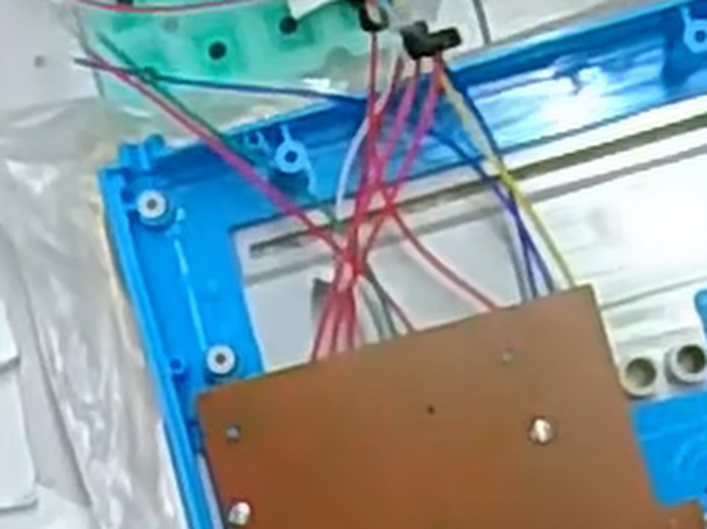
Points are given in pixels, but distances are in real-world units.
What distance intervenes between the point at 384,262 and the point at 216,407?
3.7cm

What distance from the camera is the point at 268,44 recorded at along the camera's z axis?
292 mm

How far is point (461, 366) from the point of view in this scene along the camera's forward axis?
0.252 meters

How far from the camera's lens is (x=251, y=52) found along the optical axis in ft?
0.959

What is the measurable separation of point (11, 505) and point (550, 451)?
0.105 metres

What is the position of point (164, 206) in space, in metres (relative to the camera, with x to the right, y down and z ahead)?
(-0.032, -0.010, 0.259)

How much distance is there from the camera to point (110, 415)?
10.34 inches

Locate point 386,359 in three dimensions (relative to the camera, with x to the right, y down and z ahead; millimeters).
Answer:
(5, 16, 253)

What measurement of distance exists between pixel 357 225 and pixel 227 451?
0.043m

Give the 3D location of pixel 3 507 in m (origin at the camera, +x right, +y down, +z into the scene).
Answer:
(-0.067, 0.046, 0.289)

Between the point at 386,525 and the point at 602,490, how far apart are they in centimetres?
3.5

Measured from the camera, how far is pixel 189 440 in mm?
252

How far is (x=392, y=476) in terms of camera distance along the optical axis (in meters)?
0.253

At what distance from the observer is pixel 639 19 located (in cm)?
25.9

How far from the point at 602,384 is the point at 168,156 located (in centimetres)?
8.1

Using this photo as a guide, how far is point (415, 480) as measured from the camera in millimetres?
252

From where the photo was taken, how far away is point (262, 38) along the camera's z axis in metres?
0.292
